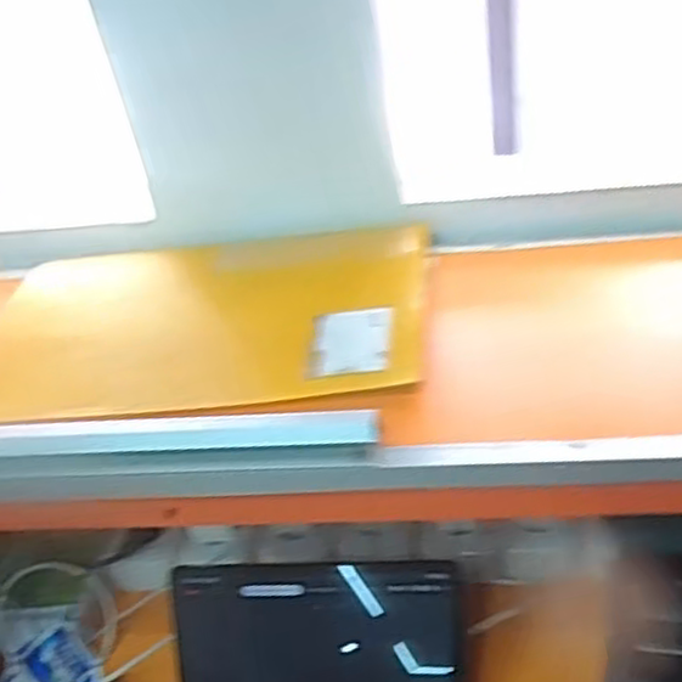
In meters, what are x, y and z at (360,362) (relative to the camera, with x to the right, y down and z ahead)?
(0.015, 0.018, 0.583)

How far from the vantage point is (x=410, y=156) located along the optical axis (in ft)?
7.39

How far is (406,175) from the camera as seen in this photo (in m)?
2.24

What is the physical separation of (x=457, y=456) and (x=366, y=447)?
0.187 feet

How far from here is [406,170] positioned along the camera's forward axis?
2249 millimetres

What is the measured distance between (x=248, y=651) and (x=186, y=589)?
75 mm

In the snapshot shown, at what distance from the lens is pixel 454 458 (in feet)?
1.65

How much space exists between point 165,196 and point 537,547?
19.00 inches

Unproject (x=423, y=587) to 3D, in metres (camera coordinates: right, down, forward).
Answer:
(0.068, 0.203, 0.649)

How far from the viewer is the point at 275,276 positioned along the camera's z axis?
67.4 cm

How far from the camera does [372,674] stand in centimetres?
65.3

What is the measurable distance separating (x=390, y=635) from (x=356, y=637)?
30 millimetres

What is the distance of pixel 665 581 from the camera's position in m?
0.64

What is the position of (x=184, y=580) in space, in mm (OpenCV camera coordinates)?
(-132, 205, 689)

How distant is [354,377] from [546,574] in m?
0.35

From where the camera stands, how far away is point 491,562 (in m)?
0.79

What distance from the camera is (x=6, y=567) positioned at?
0.85 meters
